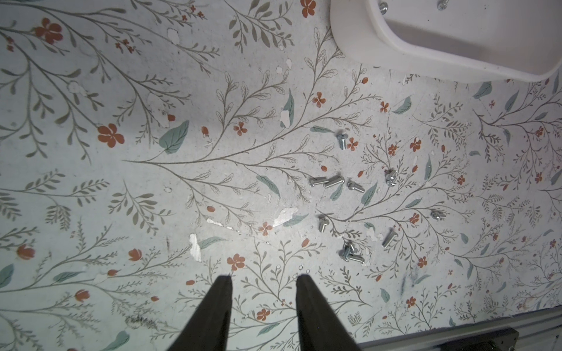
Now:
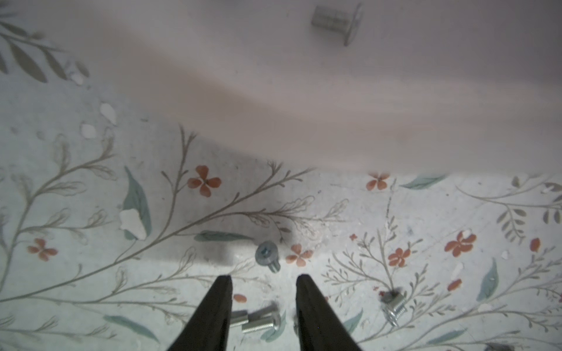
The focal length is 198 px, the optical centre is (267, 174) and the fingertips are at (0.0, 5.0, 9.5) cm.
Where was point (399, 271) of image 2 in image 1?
[392, 158]
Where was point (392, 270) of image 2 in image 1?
[390, 157]
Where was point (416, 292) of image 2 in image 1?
[399, 171]
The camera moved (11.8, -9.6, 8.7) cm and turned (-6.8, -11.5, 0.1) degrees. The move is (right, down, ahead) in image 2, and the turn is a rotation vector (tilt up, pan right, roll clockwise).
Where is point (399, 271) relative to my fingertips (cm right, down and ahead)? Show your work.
In image 1: (392, 158)
Lens distortion: small
Without the rotation = (392, 158) rotated by (6.8, 11.5, -0.1) degrees = (460, 129)
Parallax in y = 129 - 271 = -142 px
Pixels from centre = 129 - 174 = -45 px
Depth = (focal length * move down - pixels from centre * move ahead) / parallax = (198 * (-9.6) - (-45) * 8.7) / (-142) = (-1900.8 - (-391.5)) / (-142) = -1509.3 / (-142) = 10.6 cm
Right of the camera ≈ 7.1 cm
Down from the camera ≈ 4.9 cm
From the fingertips = (right, down, depth) - fingertips = (7.1, 4.9, 10.6) - (0.0, 5.0, 9.5) = (7.1, -0.1, 1.1) cm
Between the fingers? no
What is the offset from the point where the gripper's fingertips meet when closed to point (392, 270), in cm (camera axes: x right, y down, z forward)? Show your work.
In image 1: (390, 157)
Lens distortion: small
Without the rotation = (390, 157) rotated by (6.8, 11.5, -0.1) degrees = (457, 128)
Parallax in y = 128 - 270 = -142 px
Pixels from centre = 128 - 174 = -46 px
Depth = (focal length * move down - pixels from centre * move ahead) / parallax = (198 * (-9.6) - (-46) * 8.7) / (-142) = (-1900.8 - (-400.2)) / (-142) = -1500.6 / (-142) = 10.6 cm
Right of the camera ≈ 6.7 cm
Down from the camera ≈ 4.8 cm
From the fingertips = (right, down, depth) - fingertips = (6.7, 4.8, 10.6) - (0.0, 5.0, 9.5) = (6.7, -0.2, 1.1) cm
Between the fingers? no
